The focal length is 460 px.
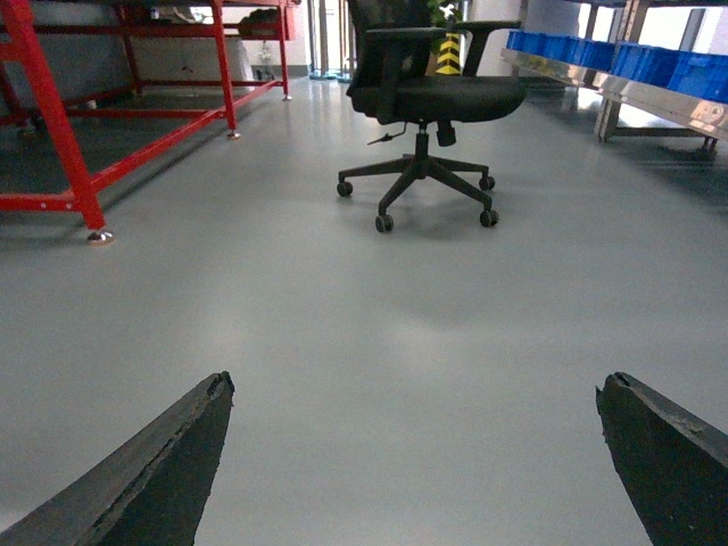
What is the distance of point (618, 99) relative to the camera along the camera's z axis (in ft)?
7.08

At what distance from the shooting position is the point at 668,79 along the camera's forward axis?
6.332 ft

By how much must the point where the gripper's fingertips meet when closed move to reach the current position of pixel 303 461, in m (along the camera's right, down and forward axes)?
(-0.124, 0.277, 0.658)

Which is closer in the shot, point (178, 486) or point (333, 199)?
point (178, 486)

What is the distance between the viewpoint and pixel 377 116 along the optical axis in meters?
1.45

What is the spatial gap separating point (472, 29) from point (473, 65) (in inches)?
4.98

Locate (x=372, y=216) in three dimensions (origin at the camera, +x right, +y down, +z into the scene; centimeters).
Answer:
(0.2, -23.8, 165.2)

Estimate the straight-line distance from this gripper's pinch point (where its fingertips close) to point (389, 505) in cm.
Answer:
67.3

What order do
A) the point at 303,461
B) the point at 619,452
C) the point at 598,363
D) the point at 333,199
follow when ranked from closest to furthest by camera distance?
1. the point at 619,452
2. the point at 303,461
3. the point at 598,363
4. the point at 333,199

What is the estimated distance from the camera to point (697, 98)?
1649mm

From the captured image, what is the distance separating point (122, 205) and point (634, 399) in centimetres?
196.1

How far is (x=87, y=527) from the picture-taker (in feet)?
0.20

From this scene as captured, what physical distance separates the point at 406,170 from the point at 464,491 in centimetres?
120.7

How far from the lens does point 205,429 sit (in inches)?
3.48

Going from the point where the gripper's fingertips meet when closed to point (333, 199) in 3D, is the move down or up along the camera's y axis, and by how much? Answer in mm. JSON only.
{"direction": "up", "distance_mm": 350}

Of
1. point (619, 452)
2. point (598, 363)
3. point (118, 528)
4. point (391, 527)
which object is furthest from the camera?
point (598, 363)

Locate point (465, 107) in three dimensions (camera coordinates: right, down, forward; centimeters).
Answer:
(27.6, -51.6, 133.6)

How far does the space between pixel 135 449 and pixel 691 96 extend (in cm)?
214.4

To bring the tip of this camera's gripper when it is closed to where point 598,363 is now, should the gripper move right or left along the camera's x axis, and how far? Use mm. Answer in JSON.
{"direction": "right", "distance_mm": 476}

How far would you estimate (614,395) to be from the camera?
0.09 metres

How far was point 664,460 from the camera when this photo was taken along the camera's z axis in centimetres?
7.9

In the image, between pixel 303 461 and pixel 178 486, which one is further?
pixel 303 461

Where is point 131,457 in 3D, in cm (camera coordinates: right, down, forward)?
(-3.9, 2.9, 7.4)

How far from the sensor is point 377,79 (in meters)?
1.53

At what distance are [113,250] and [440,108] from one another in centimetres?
109.2

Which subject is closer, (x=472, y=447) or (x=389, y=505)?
(x=389, y=505)
